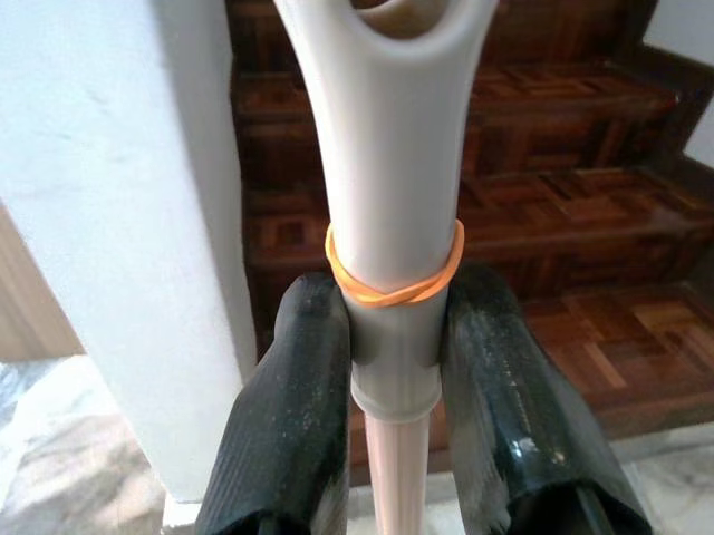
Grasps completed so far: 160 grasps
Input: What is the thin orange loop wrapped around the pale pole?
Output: A rubber band
Input: depth of the broom handle located at (393, 213)
In inches, please. Just the number.
Output: 2.6
Input: Estimate how far from the lens pixel (382, 203) is. In inches, please. Just the number.
Output: 2.6
Input: what is distance between the broom handle located at (393, 213) and pixel (589, 334)
In inches, please. Just the number.
Output: 35.7
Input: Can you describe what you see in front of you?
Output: My black gripper fingers are around a pale pole with an orange band on it, with dark wooden stairs and a white wall or pillar in the background.
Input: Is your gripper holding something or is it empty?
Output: It is holding a pale pole between its fingers.
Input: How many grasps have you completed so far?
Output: I have completed 160 grasps so far.
